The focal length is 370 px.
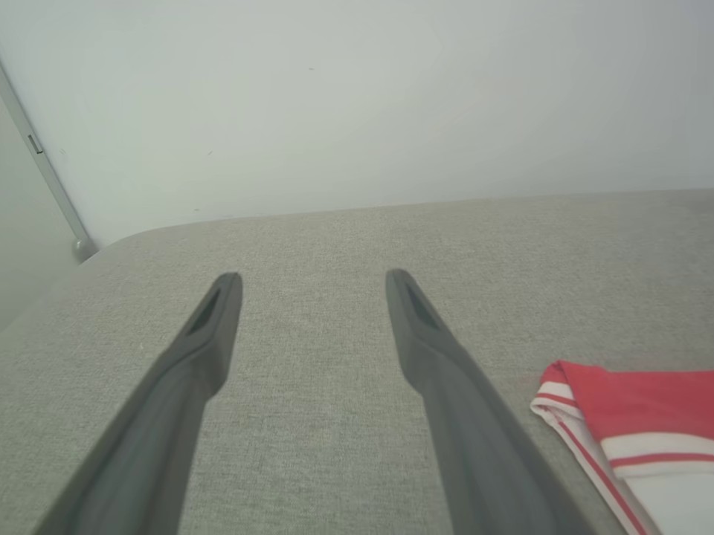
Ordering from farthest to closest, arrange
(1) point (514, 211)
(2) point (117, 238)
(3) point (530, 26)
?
(2) point (117, 238), (3) point (530, 26), (1) point (514, 211)

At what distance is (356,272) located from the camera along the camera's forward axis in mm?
340

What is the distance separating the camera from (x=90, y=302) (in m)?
0.35

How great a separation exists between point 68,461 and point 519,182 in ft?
2.30

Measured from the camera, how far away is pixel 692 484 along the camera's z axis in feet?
0.57

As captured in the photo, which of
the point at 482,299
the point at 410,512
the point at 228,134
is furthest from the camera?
the point at 228,134

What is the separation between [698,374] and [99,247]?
3.243 ft

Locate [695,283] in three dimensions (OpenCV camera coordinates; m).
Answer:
(0.262, 0.012, 0.288)

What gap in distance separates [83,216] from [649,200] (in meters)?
1.00

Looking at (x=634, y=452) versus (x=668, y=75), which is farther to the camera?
(x=668, y=75)

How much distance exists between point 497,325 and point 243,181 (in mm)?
566

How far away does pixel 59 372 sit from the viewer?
26.9cm

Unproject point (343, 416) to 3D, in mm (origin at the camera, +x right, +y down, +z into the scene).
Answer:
(-8, 90, 221)

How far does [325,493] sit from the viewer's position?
0.19 metres

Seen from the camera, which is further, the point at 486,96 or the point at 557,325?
the point at 486,96

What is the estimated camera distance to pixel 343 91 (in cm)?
58.7

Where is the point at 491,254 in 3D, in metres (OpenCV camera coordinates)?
(0.125, -0.012, 0.344)

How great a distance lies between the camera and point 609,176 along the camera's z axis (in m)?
0.64

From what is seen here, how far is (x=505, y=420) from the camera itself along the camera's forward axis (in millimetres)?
64

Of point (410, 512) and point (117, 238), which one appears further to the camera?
point (117, 238)

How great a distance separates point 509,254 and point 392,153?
362 mm

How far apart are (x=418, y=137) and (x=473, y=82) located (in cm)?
11.6

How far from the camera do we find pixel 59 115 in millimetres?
625
